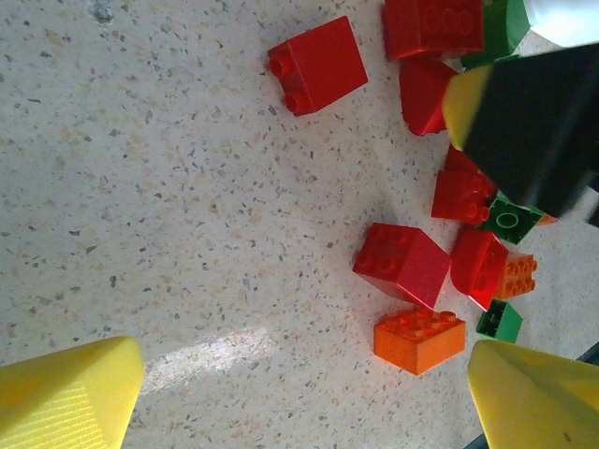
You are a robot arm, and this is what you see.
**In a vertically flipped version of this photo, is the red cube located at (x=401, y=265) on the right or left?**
right

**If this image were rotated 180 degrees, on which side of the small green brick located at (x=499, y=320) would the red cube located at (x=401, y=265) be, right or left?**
right

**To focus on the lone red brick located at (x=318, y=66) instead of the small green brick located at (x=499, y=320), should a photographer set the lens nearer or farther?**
nearer

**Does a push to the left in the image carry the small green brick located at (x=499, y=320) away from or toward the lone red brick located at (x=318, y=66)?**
toward

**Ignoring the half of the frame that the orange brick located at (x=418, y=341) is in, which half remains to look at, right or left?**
left

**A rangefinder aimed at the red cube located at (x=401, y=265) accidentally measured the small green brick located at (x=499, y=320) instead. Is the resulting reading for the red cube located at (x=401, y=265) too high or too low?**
too high

